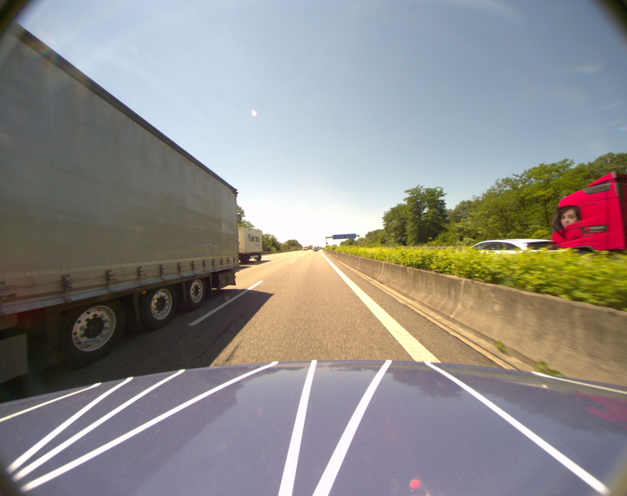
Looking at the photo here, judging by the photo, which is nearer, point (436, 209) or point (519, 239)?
point (519, 239)

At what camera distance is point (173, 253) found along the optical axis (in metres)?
4.72

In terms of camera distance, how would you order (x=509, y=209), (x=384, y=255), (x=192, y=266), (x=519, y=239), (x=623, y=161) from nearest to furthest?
(x=192, y=266), (x=384, y=255), (x=519, y=239), (x=509, y=209), (x=623, y=161)

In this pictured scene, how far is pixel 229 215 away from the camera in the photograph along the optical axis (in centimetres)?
796

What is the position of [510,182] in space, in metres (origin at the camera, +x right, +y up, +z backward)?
(29.27, 9.64, -32.79)

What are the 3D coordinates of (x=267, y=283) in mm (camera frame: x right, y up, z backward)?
(-2157, -1685, -10317)

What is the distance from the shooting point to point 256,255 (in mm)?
27608

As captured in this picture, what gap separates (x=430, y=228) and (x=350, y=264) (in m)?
50.3

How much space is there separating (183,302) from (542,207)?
41.9 metres

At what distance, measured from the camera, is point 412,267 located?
21.3 feet

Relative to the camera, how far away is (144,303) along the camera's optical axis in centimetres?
406

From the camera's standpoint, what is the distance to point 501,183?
36295 millimetres

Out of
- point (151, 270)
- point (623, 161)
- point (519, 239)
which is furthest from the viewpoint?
point (623, 161)

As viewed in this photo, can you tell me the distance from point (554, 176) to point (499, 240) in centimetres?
1007

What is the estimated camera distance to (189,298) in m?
5.33

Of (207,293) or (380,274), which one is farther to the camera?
(380,274)

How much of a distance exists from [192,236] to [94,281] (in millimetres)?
2645

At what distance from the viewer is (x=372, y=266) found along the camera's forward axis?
10.8 meters

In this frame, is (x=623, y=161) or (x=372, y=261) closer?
(x=372, y=261)

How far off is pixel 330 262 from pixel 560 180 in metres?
31.0

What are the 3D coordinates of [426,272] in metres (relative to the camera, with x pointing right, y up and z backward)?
(3.12, -0.68, -6.09)

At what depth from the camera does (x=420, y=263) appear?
609 centimetres

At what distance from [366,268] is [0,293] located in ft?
37.9
